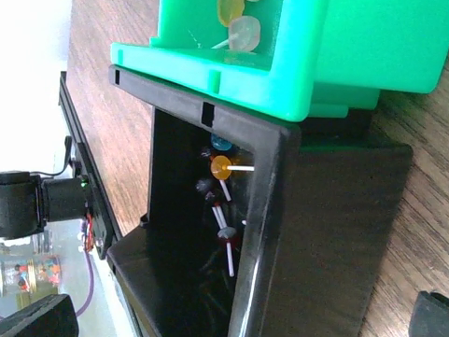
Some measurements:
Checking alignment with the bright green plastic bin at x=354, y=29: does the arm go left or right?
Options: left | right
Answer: right
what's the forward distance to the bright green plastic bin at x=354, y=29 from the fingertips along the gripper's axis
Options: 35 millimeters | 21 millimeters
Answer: 35 millimeters
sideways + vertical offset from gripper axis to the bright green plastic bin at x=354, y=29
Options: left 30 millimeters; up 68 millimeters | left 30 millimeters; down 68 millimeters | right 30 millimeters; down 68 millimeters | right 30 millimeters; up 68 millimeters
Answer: right 30 millimeters; up 68 millimeters
